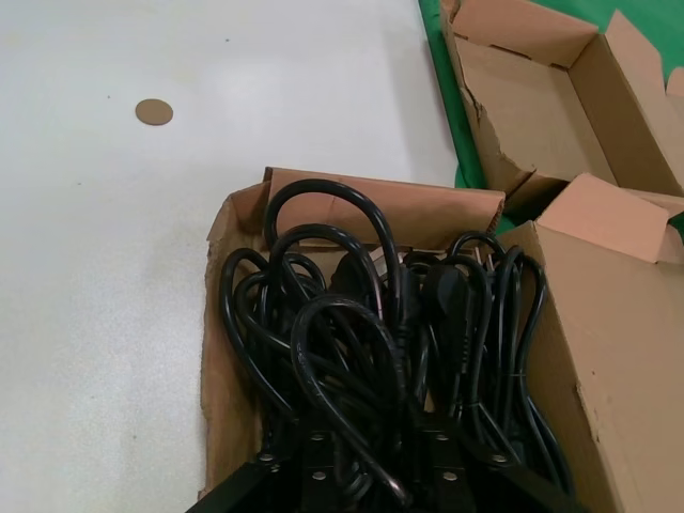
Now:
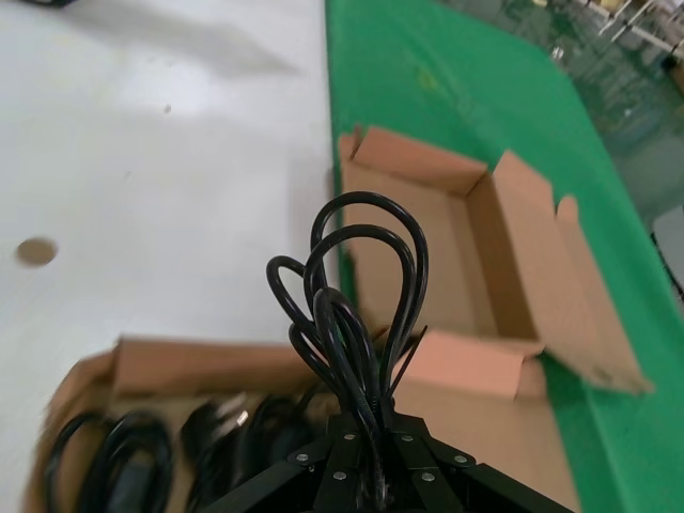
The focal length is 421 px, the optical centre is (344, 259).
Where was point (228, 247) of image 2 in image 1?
[339, 113]
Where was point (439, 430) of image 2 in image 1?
[591, 284]
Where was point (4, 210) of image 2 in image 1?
[116, 72]
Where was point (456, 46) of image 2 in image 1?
out of view
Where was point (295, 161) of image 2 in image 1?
[389, 33]
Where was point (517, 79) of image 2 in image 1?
out of view
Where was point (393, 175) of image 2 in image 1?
[492, 47]
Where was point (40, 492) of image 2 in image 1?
[216, 317]
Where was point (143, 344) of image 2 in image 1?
[295, 175]
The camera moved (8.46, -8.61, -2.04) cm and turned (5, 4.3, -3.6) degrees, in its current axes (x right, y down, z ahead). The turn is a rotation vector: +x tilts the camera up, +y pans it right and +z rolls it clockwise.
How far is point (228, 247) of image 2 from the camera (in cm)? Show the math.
Match in image 1: (339, 113)
Lens distortion: small
With the camera's turn undone = (339, 113) rotated by (-5, -4.3, 3.6) degrees = (316, 152)
Parallax in y = 152 - 247 = -95 px
Pixels from centre = 152 - 259 = -107 px
Depth = (focal length * move down - pixels from centre * move ahead) / parallax = (421 * (-8.61) - (-107) * (-2.04)) / (-95) = (-3624.81 - 218.28) / (-95) = -3843.09 / (-95) = 40.5 cm
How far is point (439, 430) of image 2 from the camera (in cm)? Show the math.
Match in image 1: (591, 284)
Lens distortion: small
With the camera's turn undone = (591, 284) rotated by (-5, -4.3, 3.6) degrees = (549, 334)
Parallax in x = 549 - 439 = 110 px
Pixels from centre = 549 - 344 = 205 px
Depth = (focal length * move right - pixels from centre * move ahead) / parallax = (421 * 8.46 - 205 * (-2.04)) / 110 = (3561.66 - (-418.2)) / 110 = 3979.86 / 110 = 36.2 cm
